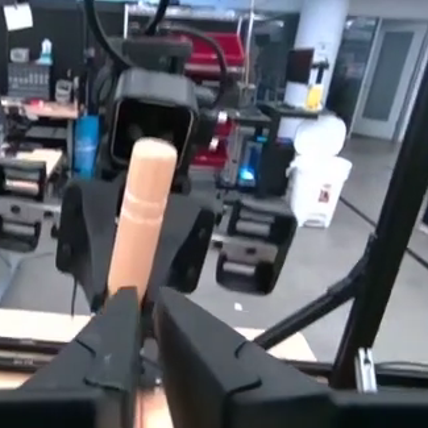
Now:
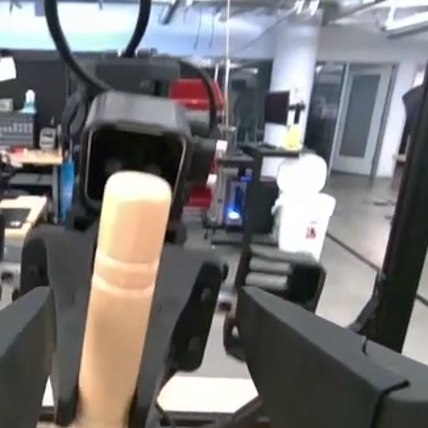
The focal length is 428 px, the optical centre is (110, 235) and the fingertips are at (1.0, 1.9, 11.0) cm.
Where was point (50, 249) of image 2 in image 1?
[85, 194]
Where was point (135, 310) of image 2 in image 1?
[149, 233]
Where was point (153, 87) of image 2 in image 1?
[170, 62]
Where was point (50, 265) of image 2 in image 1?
[85, 206]
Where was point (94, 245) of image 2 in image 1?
[121, 190]
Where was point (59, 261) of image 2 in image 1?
[92, 203]
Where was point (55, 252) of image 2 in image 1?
[89, 196]
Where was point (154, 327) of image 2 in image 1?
[160, 251]
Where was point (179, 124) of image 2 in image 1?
[189, 99]
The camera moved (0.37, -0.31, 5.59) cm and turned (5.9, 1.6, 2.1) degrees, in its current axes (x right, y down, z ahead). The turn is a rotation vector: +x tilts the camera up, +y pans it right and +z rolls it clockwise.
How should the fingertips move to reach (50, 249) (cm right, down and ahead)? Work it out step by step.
Same point in image 1: (85, 194)
Lens distortion: small
Without the rotation = (85, 194) rotated by (-5.9, -1.6, -2.1) degrees = (72, 239)
Parallax in x = 72 − 50 = 22 px
Pixels from centre = 72 − 110 = -38 px
Depth = (focal length × move right − pixels from centre × move ahead) / parallax = (428 × 0.37 − (-38) × 5.59) / 22 = (158.36 − (-212.42)) / 22 = 370.78 / 22 = 16.9 cm
Right of the camera = (x − centre x) × depth / focal length = (50 − 110) × 16.9 / 428 = -2.4 cm
Down from the camera = (y − centre y) × depth / focal length = (249 − 235) × 16.9 / 428 = 0.6 cm
Offset = (right, down, depth) − fingertips = (-2.4, 0.6, 16.9) − (1.0, 1.9, 11.0) = (-3.4, -1.3, 5.9) cm
Would the fingertips close on that exact spot? no
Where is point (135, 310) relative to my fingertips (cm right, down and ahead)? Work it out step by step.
Same point in image 1: (149, 233)
Lens distortion: small
Without the rotation = (149, 233) rotated by (-5.9, -1.6, -2.1) degrees = (138, 276)
Parallax in y = 276 − 310 = -34 px
Pixels from centre = 276 − 235 = 41 px
Depth = (focal length × move down − pixels from centre × move ahead) / parallax = (428 × (-0.31) − 41 × 5.59) / (-34) = (-132.68 − 229.19) / (-34) = -361.87 / (-34) = 10.6 cm
Right of the camera = (x − centre x) × depth / focal length = (135 − 110) × 10.6 / 428 = 0.6 cm
Down from the camera = (y − centre y) × depth / focal length = (310 − 235) × 10.6 / 428 = 1.9 cm
Offset = (right, down, depth) − fingertips = (0.6, 1.9, 10.6) − (1.0, 1.9, 11.0) = (-0.4, 0.0, -0.4) cm
Would the fingertips close on that exact spot? yes
